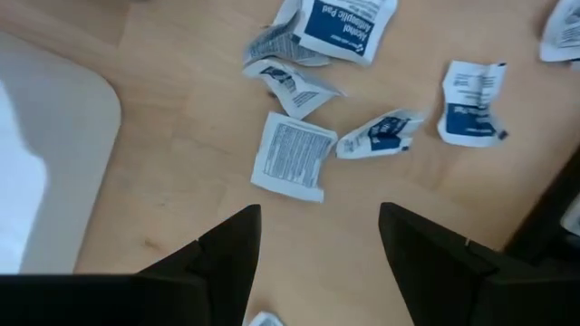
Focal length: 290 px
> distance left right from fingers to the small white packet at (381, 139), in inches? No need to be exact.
Roughly 2 inches right.
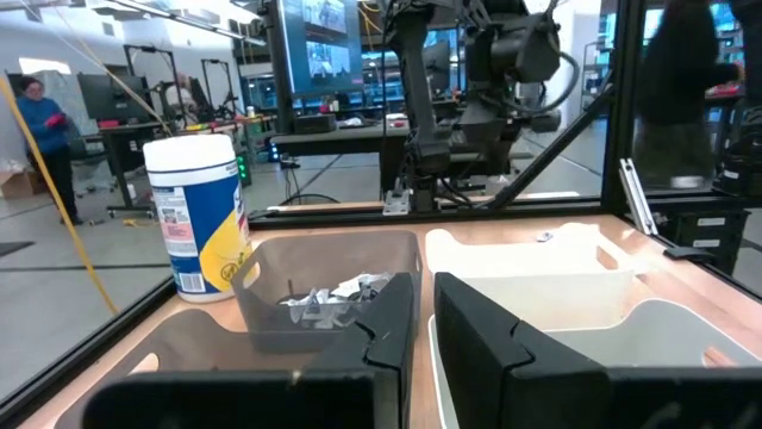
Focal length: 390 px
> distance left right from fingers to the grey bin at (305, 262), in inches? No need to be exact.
Roughly 4 inches left.
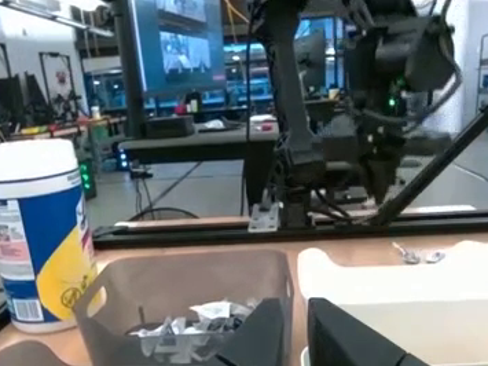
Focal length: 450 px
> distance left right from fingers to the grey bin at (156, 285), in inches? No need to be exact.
Roughly 4 inches left.
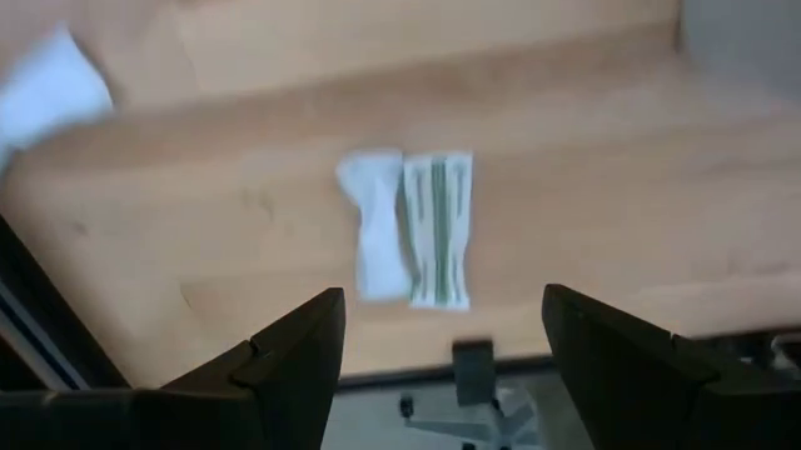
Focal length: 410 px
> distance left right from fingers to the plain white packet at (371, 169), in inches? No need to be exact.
Roughly 1 inch left.
